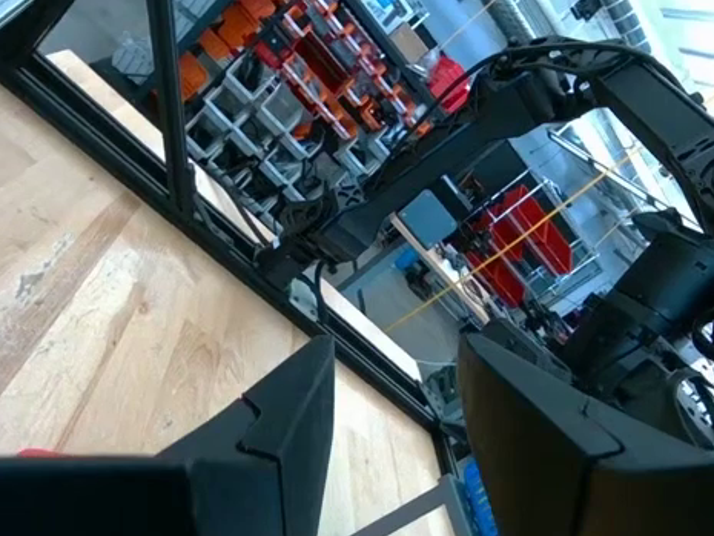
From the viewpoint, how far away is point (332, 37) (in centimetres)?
202.9

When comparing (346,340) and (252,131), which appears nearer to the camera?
(346,340)

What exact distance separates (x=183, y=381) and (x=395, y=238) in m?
2.33

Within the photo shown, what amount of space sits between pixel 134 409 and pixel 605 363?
0.33m

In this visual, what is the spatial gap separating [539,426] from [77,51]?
8.752 ft

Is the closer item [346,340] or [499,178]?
[346,340]

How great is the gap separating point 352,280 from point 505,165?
2081 millimetres

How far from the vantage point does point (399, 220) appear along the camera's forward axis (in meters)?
2.24

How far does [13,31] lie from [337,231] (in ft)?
1.19

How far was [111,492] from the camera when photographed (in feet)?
0.11

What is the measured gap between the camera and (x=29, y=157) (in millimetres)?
440

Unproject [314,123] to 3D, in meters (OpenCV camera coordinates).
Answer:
(-0.193, -0.644, 2.217)

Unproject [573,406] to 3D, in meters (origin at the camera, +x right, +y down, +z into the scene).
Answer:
(0.031, 0.020, 0.072)

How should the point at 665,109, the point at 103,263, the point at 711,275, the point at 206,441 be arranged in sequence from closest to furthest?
1. the point at 206,441
2. the point at 711,275
3. the point at 665,109
4. the point at 103,263

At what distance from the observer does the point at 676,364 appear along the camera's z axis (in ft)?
1.05

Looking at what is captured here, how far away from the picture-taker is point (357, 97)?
2.14m

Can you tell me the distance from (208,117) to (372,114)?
2.269ft

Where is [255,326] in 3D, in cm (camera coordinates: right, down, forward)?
(-11.6, 6.7, 56.7)

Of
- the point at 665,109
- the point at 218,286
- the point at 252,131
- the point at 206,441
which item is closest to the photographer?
the point at 206,441

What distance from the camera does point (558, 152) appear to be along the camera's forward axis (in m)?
4.26

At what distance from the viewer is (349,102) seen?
214.5 centimetres

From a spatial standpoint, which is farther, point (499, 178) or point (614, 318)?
point (499, 178)

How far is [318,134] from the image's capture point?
224.4 centimetres
